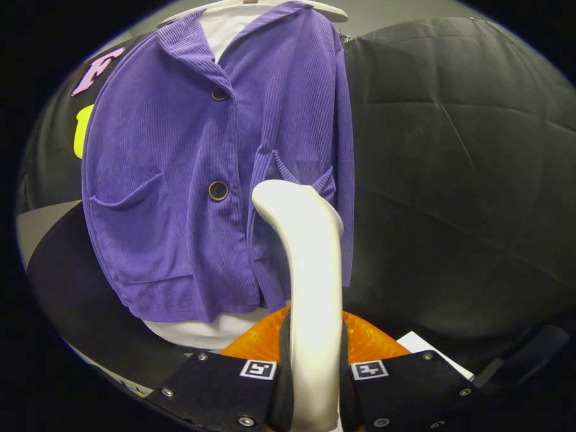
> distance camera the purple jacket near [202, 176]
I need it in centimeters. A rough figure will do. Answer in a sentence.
The purple jacket near [202, 176] appears at a camera distance of 22 centimeters.
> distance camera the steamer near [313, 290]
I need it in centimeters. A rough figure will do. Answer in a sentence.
The steamer near [313, 290] appears at a camera distance of 11 centimeters.
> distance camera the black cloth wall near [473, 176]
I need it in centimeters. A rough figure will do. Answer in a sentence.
The black cloth wall near [473, 176] appears at a camera distance of 35 centimeters.
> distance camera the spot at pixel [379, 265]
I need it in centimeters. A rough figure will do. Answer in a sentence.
The spot at pixel [379, 265] appears at a camera distance of 68 centimeters.
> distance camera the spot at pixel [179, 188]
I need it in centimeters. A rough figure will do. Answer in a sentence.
The spot at pixel [179, 188] appears at a camera distance of 22 centimeters.
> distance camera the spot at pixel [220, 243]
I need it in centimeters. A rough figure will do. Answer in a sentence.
The spot at pixel [220, 243] appears at a camera distance of 23 centimeters.
